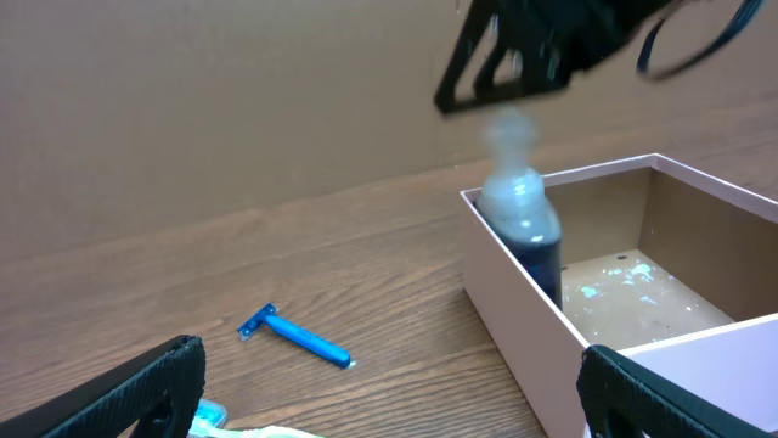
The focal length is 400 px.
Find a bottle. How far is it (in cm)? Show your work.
Pixel: (514, 207)
Edges: (487, 220), (550, 204)
Apparent size = sqrt((550 - 487)**2 + (220 - 204)**2) = 65 px
Real size ~ 4.6 cm
Depth = focal length * real size / apparent size = 400 * 4.6 / 65 = 28.3 cm
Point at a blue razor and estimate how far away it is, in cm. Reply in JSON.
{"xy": [293, 332], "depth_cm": 33.6}
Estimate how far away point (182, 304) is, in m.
0.414
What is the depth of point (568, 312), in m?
0.334
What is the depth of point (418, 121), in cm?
60.6
